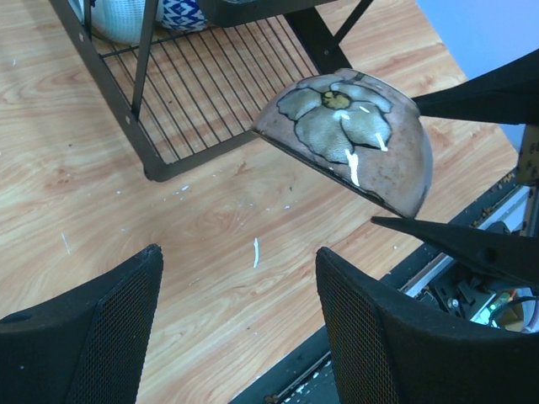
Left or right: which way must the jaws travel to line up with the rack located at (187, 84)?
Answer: That's left.
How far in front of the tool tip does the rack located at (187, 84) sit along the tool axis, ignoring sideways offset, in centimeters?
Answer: The rack located at (187, 84): 31.4 centimeters.
